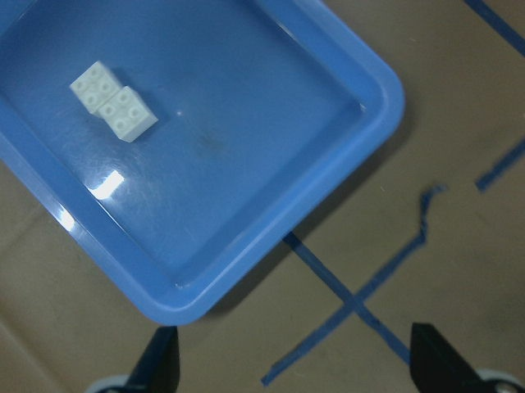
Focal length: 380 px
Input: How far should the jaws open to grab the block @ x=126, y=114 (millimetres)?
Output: 34 millimetres.
